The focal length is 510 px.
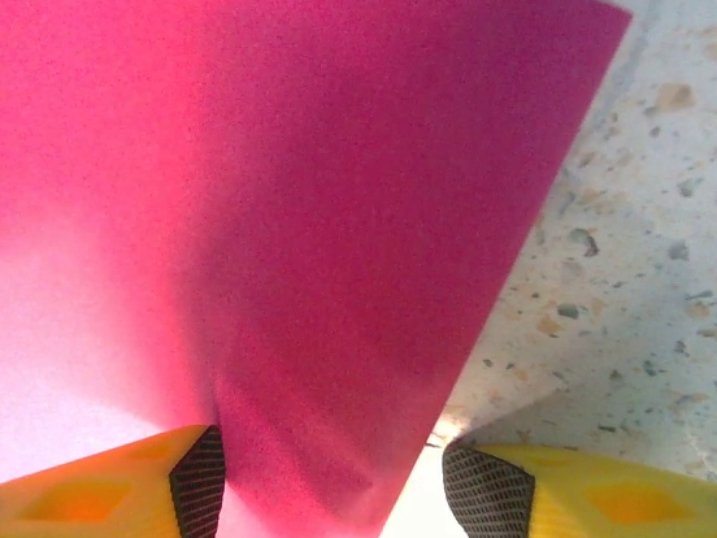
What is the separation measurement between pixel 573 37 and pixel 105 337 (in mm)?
83

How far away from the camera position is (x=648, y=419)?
0.077 metres

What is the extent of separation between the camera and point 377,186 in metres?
0.064

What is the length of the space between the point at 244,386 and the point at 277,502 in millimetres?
28

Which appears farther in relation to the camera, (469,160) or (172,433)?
(172,433)

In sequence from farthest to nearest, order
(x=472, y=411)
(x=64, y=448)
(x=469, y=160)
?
1. (x=64, y=448)
2. (x=472, y=411)
3. (x=469, y=160)

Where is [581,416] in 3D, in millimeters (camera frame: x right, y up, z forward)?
(34, -23, 79)

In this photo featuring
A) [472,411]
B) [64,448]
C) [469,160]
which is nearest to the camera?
[469,160]

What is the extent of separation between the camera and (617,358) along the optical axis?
74 mm

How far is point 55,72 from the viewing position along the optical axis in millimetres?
68

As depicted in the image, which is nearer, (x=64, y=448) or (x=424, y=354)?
(x=424, y=354)

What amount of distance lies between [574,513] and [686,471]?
0.102ft

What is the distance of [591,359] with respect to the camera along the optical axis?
0.075 meters

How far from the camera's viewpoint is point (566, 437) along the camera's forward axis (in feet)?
0.267

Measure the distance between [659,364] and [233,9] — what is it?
0.074m

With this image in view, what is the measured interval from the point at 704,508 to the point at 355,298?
0.050 m

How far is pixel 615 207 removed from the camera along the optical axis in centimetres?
6.4

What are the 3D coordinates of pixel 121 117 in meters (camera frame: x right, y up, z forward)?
(-0.033, 0.021, 0.069)

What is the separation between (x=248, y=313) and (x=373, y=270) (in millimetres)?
21

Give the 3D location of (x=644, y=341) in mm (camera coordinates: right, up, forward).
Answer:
(40, -10, 72)

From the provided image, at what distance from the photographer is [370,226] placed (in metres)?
0.067

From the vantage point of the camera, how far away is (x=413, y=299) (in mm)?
70
